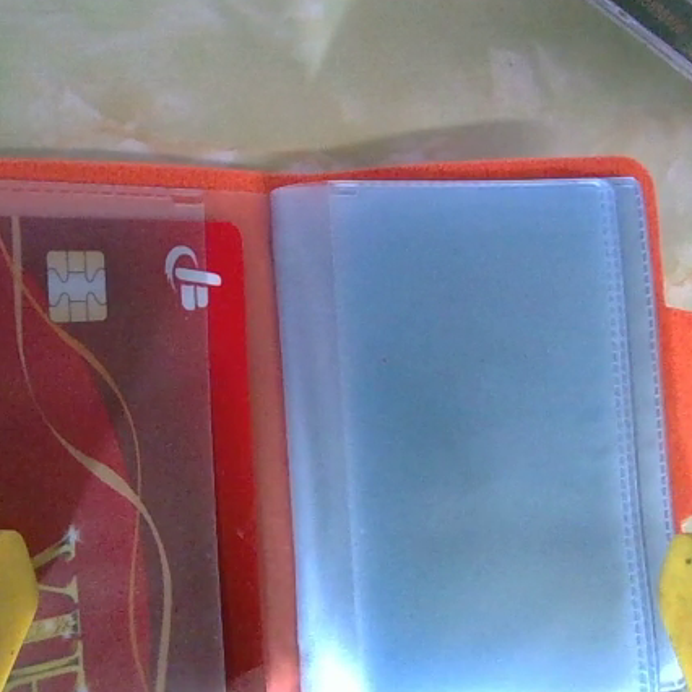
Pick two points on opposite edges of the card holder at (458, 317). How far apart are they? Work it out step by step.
True span ≈ 6.9 cm
Opposite edges: (289, 459), (662, 435)
Span in pixels = sqrt((662 - 289)^2 + (459 - 435)^2) = 374 px
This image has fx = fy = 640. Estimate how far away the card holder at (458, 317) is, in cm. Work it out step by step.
Depth = focal length * true span / span in pixels = 640 * 6.9 / 374 = 11.8 cm
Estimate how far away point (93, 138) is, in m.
0.11
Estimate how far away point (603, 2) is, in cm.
16.2
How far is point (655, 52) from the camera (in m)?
0.17
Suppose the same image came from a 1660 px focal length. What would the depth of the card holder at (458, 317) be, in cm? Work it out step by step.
Depth = focal length * true span / span in pixels = 1660 * 6.9 / 374 = 30.6 cm
